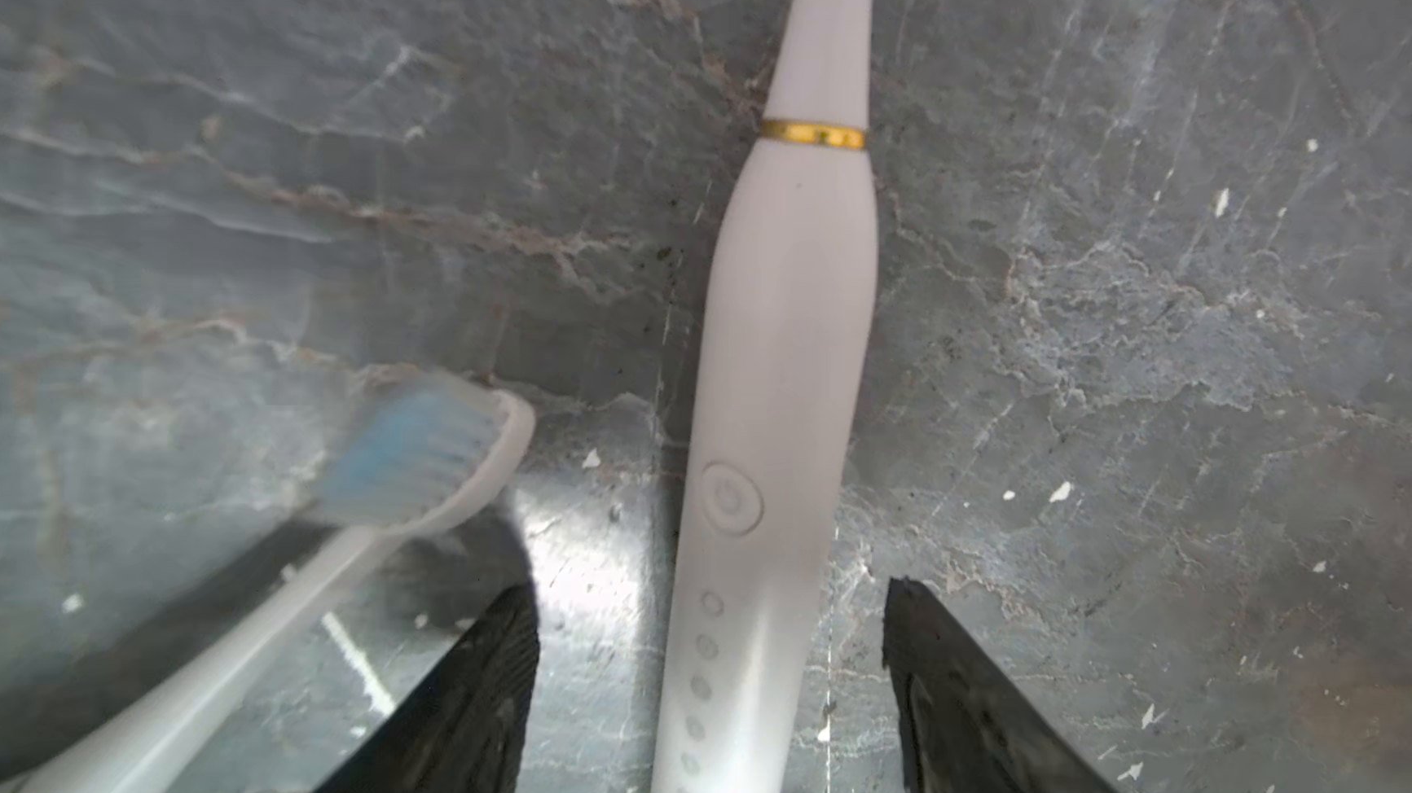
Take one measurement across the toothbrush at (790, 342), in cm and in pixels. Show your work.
True span ≈ 2.4 cm
Endpoints: (703, 330), (863, 353)
Apparent span = √((863 - 703)² + (353 - 330)²) = 162 px
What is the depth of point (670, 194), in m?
0.083
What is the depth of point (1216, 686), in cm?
18.3
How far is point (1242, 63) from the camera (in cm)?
10.9
